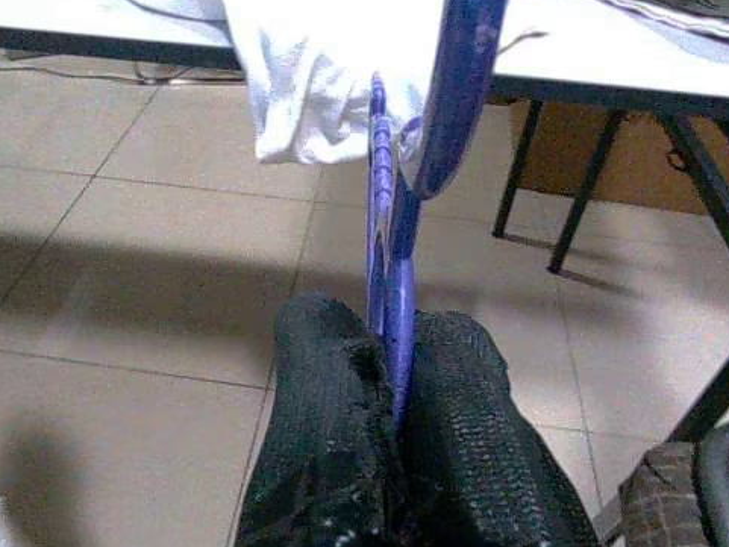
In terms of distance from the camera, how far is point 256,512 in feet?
0.197

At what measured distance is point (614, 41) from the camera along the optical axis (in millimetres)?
480

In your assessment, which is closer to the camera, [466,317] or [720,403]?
[466,317]

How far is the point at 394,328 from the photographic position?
0.078m

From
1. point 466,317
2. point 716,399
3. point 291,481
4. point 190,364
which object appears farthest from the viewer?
point 190,364

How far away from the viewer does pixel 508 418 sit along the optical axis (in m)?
0.067

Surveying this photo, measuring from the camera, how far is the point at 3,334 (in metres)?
1.116

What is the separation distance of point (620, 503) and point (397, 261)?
608 millimetres

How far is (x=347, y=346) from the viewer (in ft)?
0.252

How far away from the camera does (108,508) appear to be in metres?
0.879

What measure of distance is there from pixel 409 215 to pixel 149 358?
43.51 inches

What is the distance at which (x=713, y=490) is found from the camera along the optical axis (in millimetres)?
510

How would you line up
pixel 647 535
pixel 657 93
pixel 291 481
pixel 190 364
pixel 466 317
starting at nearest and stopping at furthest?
pixel 291 481
pixel 466 317
pixel 657 93
pixel 647 535
pixel 190 364

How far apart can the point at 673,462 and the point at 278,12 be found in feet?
1.647

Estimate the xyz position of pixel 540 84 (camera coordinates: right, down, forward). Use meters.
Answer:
(0.121, -0.130, 0.430)

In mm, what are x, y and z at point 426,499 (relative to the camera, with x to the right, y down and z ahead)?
(6, 23, 62)

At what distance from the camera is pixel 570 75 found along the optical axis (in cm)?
43.3

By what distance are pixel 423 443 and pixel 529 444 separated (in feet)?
0.036

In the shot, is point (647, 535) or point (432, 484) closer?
point (432, 484)

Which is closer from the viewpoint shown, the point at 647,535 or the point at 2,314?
the point at 647,535

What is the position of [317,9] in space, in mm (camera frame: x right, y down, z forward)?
(-34, -188, 439)

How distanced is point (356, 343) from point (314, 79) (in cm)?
36.5

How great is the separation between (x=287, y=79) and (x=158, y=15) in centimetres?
13.5
